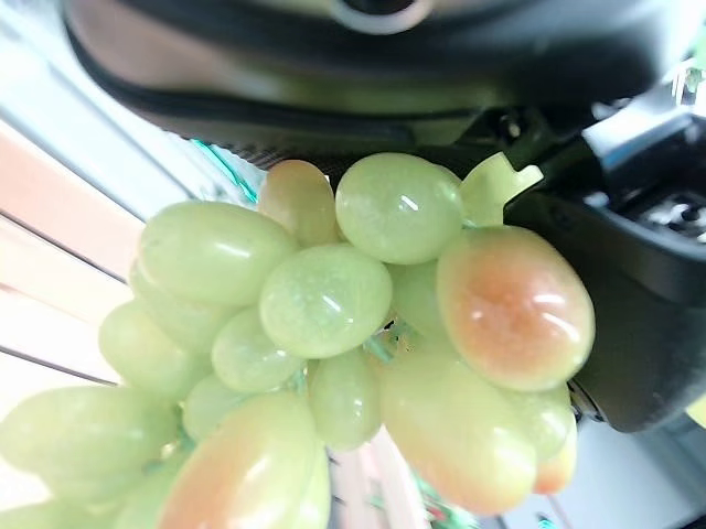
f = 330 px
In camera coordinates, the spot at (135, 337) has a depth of 0.08 m.
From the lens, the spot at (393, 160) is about 0.07 m away.
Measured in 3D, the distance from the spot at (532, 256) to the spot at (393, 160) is 0.03 m.
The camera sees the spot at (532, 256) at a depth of 0.06 m.
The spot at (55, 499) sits 0.07 m from the camera.
